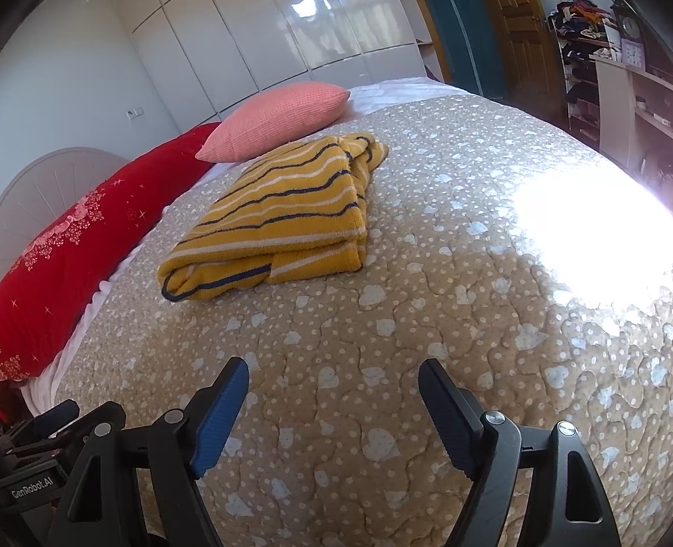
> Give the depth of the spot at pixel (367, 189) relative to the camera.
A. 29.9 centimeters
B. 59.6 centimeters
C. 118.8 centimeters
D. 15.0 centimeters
A
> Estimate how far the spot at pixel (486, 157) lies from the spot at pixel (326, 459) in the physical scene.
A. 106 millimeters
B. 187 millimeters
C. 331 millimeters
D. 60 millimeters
C
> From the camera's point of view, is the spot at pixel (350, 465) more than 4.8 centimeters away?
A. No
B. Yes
B
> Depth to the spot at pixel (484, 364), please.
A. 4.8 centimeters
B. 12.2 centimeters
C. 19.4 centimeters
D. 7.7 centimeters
B
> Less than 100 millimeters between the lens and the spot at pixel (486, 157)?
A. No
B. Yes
A
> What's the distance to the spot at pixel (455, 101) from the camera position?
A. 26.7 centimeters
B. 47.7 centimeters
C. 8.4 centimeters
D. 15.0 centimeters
B
